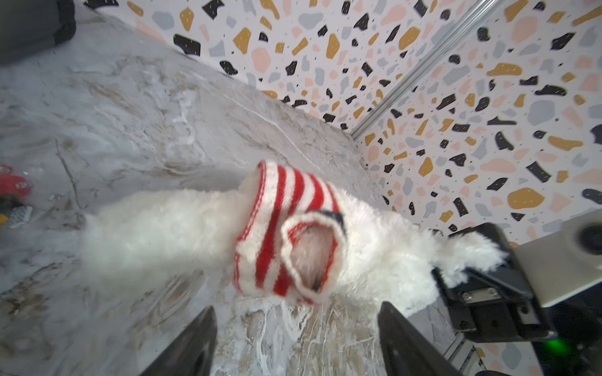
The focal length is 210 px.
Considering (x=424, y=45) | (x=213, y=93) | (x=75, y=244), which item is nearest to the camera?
(x=75, y=244)

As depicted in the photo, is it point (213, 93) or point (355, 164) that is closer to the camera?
point (213, 93)

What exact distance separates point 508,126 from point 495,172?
12.5 cm

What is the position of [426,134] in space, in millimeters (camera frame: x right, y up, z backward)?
(455, 206, -739)

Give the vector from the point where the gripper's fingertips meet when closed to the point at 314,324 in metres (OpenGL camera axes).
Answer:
(0.028, -0.134, -0.235)

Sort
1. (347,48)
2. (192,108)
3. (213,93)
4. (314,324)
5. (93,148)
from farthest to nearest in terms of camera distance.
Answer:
(347,48) → (213,93) → (192,108) → (314,324) → (93,148)

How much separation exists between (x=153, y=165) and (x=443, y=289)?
383 mm

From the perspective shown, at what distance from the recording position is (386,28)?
23.88 inches

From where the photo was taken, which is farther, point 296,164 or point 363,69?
point 363,69

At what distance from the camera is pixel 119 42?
37.8 cm

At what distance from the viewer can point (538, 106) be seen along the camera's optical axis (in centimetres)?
56.4

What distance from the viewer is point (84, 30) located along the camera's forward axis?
1.137 feet

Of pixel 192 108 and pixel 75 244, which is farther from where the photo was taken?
pixel 192 108

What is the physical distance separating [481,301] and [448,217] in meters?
0.574

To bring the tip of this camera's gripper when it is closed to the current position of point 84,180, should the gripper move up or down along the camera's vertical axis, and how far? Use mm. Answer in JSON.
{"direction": "up", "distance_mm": 70}

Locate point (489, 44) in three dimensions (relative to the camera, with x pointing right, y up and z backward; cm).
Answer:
(58.0, 43.1, -63.6)

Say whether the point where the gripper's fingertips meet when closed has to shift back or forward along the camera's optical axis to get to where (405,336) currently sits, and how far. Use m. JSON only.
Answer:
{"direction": "back", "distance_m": 0.022}

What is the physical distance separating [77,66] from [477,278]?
0.549 meters

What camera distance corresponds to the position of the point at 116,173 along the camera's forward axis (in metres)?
0.266

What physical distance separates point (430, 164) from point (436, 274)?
658 millimetres

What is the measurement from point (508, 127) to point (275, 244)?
80.0 centimetres

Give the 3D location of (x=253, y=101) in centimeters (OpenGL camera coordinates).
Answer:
(-11.4, 23.4, -54.8)

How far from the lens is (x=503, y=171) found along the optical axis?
600mm

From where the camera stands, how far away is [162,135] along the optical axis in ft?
1.096

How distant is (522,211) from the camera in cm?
56.7

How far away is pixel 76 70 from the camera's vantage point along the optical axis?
303mm

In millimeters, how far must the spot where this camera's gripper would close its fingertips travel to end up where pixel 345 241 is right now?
66
